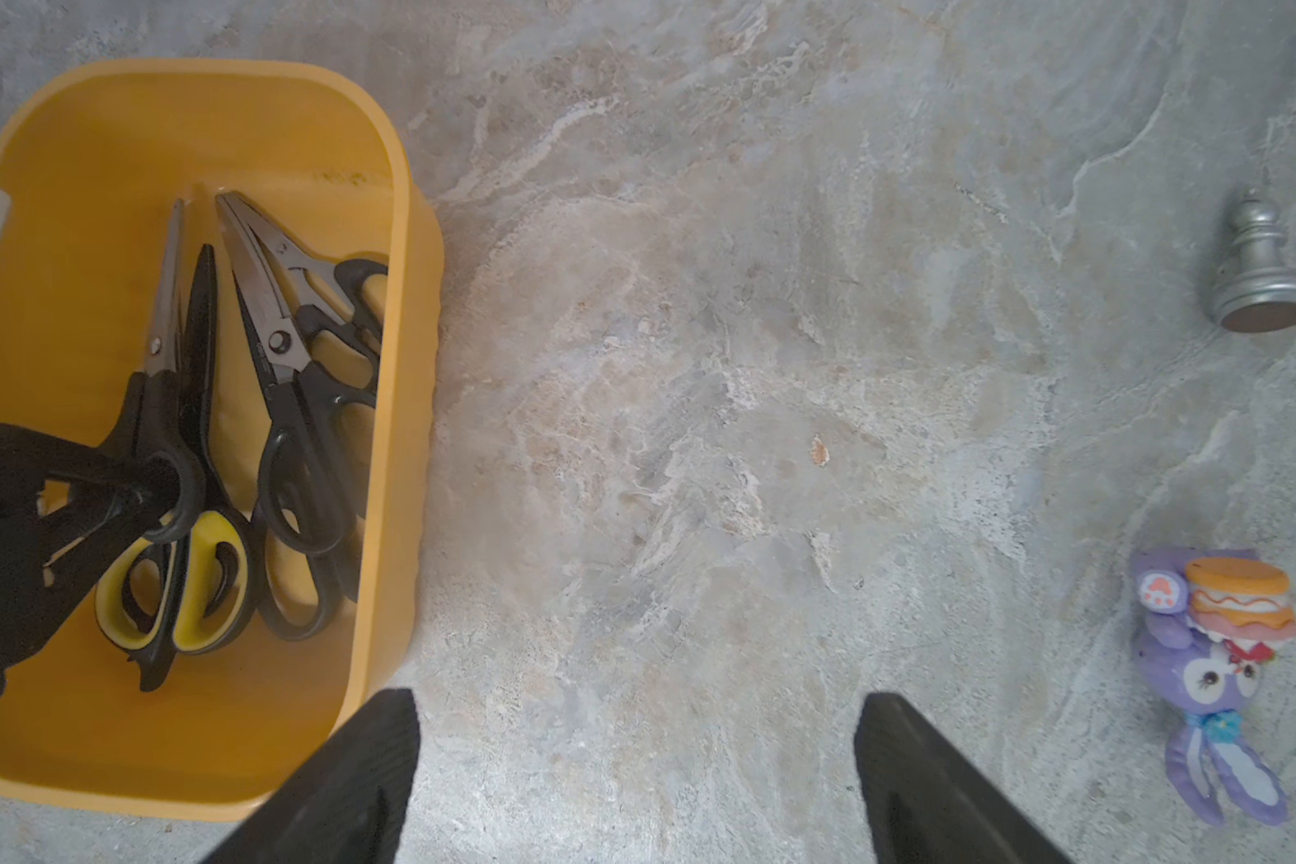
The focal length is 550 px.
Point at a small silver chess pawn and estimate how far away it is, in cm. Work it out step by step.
Position in the image: (1265, 298)
Edge pixels: (1259, 332), (1280, 221)
Size in pixels = sqrt((1280 - 1259)^2 + (332 - 221)^2) = 113 px
Actual size ≈ 4.4 cm
Depth = focal length * actual size / size in pixels = 550 * 4.4 / 113 = 21.4 cm
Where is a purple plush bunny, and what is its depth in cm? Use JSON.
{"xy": [1205, 676], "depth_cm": 20.2}
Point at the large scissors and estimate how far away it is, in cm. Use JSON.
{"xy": [189, 563], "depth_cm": 23.9}
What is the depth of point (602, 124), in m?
0.265
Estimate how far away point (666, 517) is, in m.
0.247
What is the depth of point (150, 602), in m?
0.252
